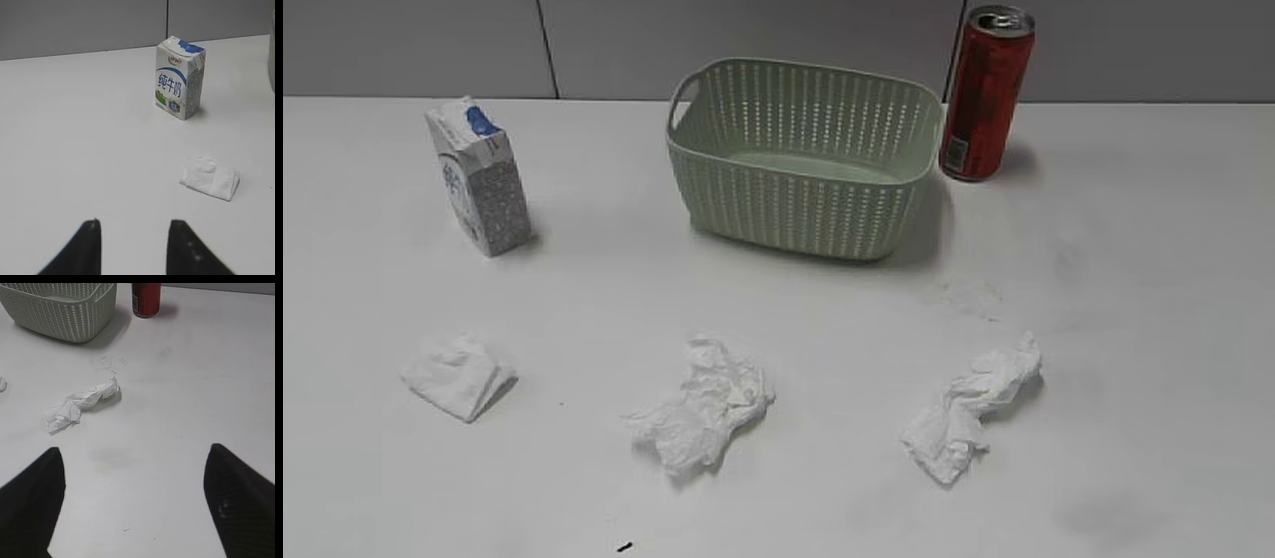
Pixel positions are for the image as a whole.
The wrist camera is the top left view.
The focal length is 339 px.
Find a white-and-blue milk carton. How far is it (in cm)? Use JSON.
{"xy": [179, 78], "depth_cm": 46.4}
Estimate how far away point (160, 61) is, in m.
0.48
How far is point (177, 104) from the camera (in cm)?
49.2
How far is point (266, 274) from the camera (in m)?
0.34
